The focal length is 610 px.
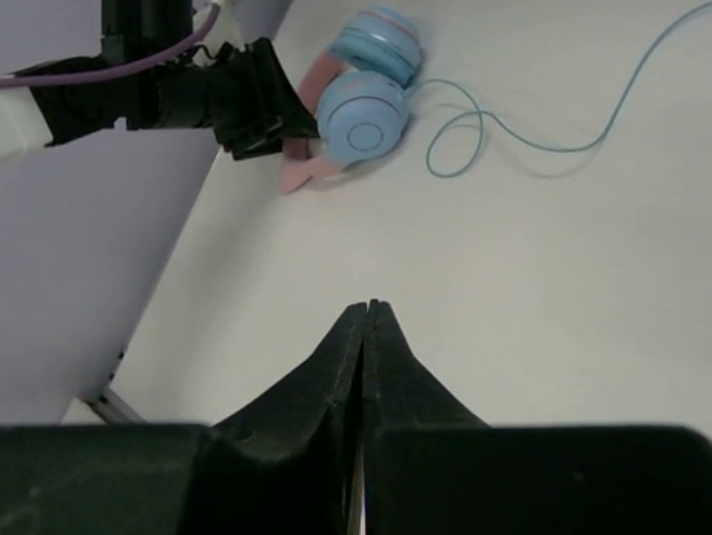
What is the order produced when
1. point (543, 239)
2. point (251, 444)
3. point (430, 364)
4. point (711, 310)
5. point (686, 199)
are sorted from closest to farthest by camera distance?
point (251, 444), point (711, 310), point (686, 199), point (543, 239), point (430, 364)

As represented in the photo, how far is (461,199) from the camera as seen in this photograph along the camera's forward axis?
502 mm

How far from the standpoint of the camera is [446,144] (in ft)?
1.76

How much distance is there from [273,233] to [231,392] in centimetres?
17.1

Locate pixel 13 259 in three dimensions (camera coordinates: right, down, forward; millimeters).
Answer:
(-412, -10, 753)

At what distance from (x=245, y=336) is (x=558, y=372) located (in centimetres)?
34.2

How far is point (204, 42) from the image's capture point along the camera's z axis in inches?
21.01

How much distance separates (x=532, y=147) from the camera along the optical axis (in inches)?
18.50

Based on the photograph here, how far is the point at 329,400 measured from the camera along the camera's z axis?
8.7cm

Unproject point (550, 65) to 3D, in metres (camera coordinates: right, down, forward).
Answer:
(0.161, -0.166, 0.485)

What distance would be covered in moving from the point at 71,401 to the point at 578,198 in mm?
700

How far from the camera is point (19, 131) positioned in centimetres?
44.0

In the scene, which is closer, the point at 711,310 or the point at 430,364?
the point at 711,310

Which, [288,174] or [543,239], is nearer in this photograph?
[543,239]

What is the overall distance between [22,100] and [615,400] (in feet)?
1.47

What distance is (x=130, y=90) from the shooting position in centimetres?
48.5

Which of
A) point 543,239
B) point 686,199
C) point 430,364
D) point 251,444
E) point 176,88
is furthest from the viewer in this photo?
point 176,88

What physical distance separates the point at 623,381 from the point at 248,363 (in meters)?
0.37

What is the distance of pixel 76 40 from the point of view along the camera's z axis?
747 mm

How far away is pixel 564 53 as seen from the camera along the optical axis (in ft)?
1.58

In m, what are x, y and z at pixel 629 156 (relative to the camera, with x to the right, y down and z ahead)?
(0.191, -0.077, 0.409)

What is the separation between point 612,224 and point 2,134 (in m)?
0.43

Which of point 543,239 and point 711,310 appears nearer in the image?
point 711,310
